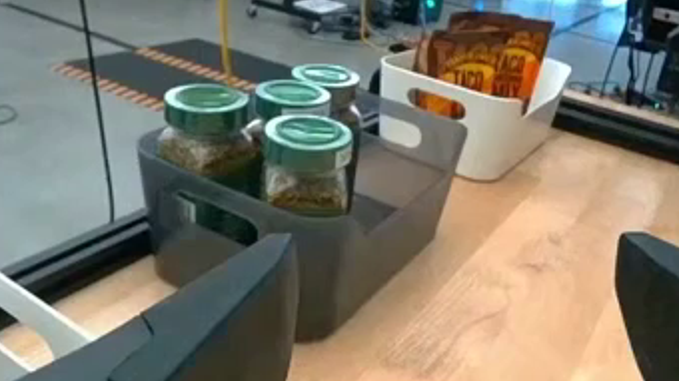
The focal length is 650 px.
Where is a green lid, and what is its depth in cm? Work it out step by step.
Pixel: (310, 140)
Opposite edges: (264, 144), (350, 144)
Apparent span = 350 - 264 = 86 px
Physical span ≈ 4.2 cm
Distance = focal length * physical span / apparent span = 650 * 4.2 / 86 = 31.7 cm
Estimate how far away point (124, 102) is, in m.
2.803
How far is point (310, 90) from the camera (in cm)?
38.4
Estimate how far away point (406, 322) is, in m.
0.376
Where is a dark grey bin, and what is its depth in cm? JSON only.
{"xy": [358, 248], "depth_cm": 34.5}
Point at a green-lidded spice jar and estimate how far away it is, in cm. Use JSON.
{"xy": [208, 148], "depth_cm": 34.2}
